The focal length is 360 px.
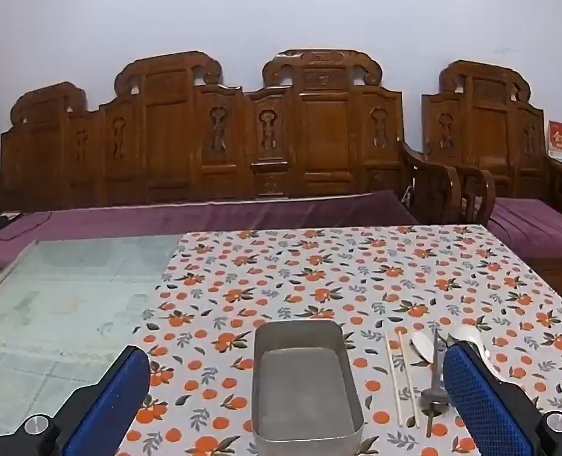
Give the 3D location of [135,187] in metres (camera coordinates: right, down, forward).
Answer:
(-0.674, -0.190, 1.584)

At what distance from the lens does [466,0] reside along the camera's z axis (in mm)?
1336

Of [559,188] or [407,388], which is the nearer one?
[407,388]

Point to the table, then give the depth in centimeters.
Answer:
[20,316], 60.9 centimeters

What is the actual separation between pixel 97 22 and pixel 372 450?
195.3cm

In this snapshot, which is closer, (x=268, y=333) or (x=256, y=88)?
(x=268, y=333)

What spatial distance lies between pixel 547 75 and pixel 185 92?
182.5cm

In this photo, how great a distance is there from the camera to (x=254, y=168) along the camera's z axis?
1558 mm

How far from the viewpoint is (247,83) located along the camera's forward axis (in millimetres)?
1537

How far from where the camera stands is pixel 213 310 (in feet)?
2.077

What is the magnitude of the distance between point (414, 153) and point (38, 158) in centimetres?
182.1

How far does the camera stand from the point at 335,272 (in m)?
0.744

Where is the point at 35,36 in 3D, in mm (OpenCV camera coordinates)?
(-1328, -1048, 1424)

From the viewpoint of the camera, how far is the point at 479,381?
3.37 inches

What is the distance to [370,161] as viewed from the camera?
153.9cm

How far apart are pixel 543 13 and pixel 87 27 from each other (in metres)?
2.356

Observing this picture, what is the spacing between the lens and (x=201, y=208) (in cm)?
147.0

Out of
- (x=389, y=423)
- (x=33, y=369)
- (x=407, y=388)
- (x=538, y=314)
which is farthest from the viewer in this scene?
(x=538, y=314)
